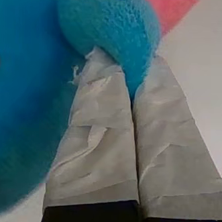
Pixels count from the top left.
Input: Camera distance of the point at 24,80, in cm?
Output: 13.7 centimetres
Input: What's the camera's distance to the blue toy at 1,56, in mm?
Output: 133 millimetres
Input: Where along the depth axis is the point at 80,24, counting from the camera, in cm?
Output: 13.0 centimetres
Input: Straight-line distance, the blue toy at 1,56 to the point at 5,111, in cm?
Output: 1.7 centimetres
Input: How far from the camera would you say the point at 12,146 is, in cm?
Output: 14.3 centimetres
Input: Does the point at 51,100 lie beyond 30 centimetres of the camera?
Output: no
